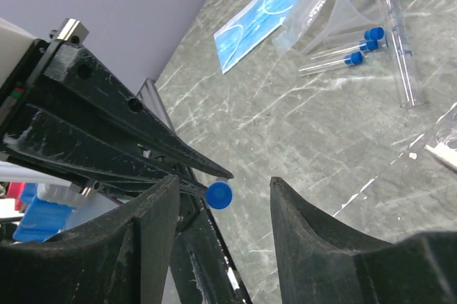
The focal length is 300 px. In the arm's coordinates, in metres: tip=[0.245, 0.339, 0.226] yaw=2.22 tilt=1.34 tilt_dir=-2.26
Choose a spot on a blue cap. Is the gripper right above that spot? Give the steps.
Blue cap: pixel (218, 193)
Where the gripper would land: (223, 181)
Error right in the picture ≈ -0.001 m
Error up in the picture ≈ -0.007 m
Picture right, in the arm's axes = (cos(yaw), sin(yaw)) = (cos(2.22), sin(2.22)) = (-0.605, 0.797)
Picture up, in the arm's axes = (-sin(yaw), cos(yaw)) = (-0.797, -0.605)
Move = error right × picture right + error up × picture up = -0.001 × (-0.605, 0.797) + (-0.007) × (-0.797, -0.605) = (0.006, 0.003) m
New position = tip + move = (0.245, 0.339) + (0.006, 0.003) = (0.251, 0.342) m
Length of the move = √(0.006² + 0.003²) = 0.007 m
Lined up (within 0.02 m)? 0.007 < 0.02, so yes
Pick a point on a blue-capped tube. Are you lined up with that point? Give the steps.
Blue-capped tube: pixel (337, 62)
Where the gripper would land: (223, 181)
Error right in the picture ≈ -0.021 m (measured parallel to the ground, though from here the point appears right of the landing spot)
Error up in the picture ≈ 0.186 m
Picture right, in the arm's axes = (cos(yaw), sin(yaw)) = (cos(2.22), sin(2.22)) = (-0.605, 0.797)
Picture up, in the arm's axes = (-sin(yaw), cos(yaw)) = (-0.797, -0.605)
Move = error right × picture right + error up × picture up = -0.021 × (-0.605, 0.797) + 0.186 × (-0.797, -0.605) = (-0.136, -0.129) m
New position = tip + move = (0.245, 0.339) + (-0.136, -0.129) = (0.109, 0.210) m
Length of the move = √((-0.136)² + (-0.129)²) = 0.187 m
Lined up (within 0.02 m)? 0.187 ≥ 0.02, so no
